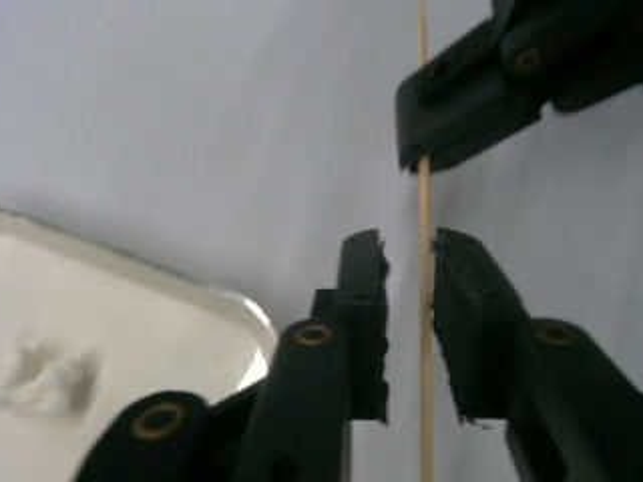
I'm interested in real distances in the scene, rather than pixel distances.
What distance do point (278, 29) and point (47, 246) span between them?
0.125 meters

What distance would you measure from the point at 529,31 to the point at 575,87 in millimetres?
21

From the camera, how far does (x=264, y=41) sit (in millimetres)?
188

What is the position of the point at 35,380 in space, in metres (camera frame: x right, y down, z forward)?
(-0.089, 0.044, 0.144)

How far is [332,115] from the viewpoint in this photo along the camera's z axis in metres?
0.176

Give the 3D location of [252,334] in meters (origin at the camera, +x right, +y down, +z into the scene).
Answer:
(-0.023, 0.032, 0.152)

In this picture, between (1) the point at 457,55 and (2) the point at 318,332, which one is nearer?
(2) the point at 318,332

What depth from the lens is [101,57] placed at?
195mm

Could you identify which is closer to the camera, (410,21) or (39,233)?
(39,233)

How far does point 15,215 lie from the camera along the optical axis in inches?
6.12

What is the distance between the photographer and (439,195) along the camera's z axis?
6.36 inches

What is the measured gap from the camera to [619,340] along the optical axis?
141mm

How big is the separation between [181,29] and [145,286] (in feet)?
0.371

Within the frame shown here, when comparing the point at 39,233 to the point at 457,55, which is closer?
the point at 457,55

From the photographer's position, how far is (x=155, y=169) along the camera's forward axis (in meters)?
0.178

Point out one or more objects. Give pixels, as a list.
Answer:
- thin wooden stick (424, 201)

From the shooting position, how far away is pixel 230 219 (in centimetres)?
16.9

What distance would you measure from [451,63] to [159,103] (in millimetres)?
125
